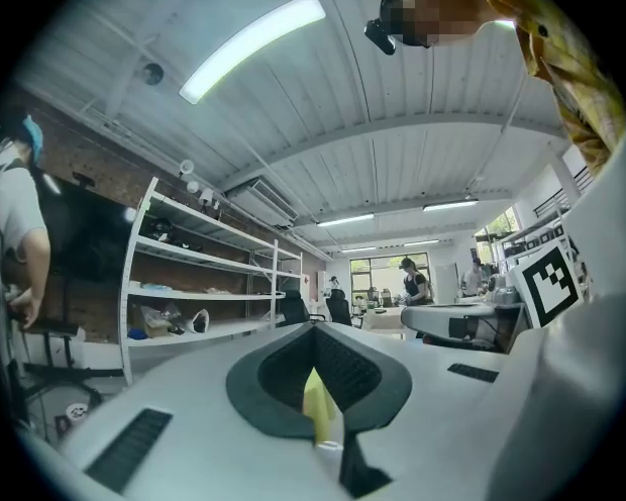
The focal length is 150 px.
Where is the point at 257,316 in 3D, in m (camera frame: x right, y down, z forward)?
(-1.076, 1.302, 2.759)

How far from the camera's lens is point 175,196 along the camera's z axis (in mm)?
1605

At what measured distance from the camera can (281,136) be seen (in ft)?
5.346

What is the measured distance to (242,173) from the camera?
2.060 meters

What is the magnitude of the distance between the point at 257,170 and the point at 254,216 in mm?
1211

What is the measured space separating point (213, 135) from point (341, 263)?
6134 mm

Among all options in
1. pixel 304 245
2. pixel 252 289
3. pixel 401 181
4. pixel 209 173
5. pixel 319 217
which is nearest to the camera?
pixel 209 173

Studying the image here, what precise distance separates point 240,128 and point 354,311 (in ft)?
22.596

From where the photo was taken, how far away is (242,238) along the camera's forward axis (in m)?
2.154

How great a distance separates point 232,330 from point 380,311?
197.0 centimetres

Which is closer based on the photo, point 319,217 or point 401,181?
point 401,181

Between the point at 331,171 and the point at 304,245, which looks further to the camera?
the point at 304,245

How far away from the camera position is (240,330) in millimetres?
1715

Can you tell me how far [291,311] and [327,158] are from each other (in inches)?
94.32

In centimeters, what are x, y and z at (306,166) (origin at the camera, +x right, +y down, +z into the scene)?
(-9.8, -129.1, 216.0)

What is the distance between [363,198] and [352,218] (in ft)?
1.602

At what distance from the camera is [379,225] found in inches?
169.89

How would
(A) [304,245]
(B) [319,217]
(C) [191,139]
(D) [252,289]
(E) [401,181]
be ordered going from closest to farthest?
1. (C) [191,139]
2. (E) [401,181]
3. (D) [252,289]
4. (B) [319,217]
5. (A) [304,245]

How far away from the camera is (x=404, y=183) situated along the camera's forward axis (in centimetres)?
244.9

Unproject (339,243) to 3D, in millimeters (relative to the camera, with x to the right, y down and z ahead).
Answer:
(966, -238, 5454)

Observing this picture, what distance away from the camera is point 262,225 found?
10.905 ft

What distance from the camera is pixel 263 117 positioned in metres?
1.348
